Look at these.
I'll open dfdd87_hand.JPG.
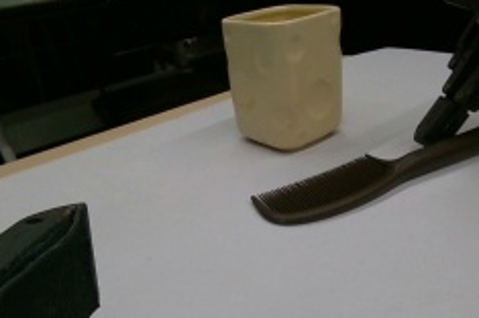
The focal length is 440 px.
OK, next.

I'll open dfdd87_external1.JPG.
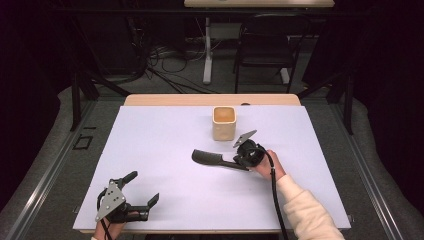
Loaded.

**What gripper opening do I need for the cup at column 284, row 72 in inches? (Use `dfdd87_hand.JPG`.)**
Roughly 3.9 in.

